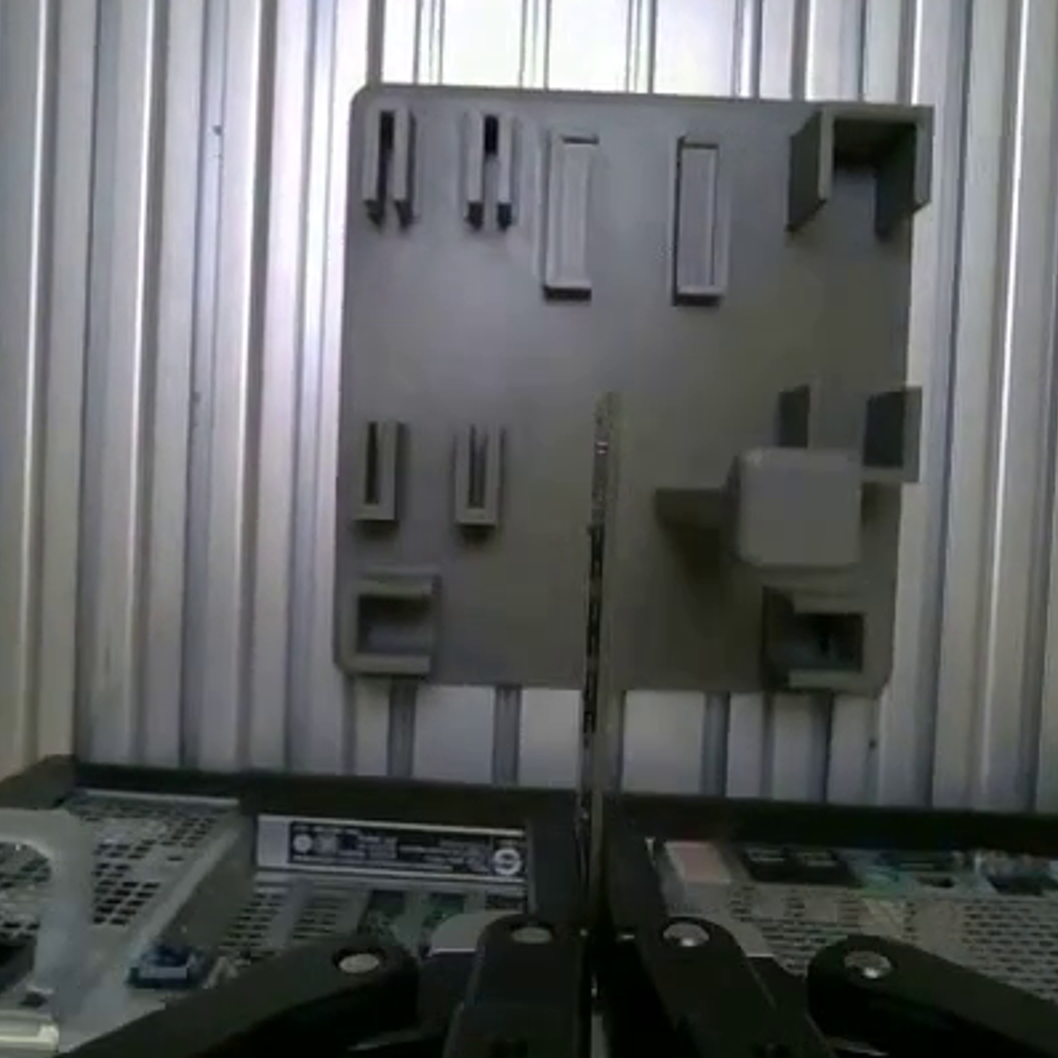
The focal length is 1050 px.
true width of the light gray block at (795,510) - 3.0 centimeters
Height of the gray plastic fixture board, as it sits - 14.4 centimeters
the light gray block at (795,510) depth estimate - 24.8 centimeters
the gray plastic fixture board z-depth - 38.2 centimeters
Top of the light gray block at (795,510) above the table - 14.4 centimeters
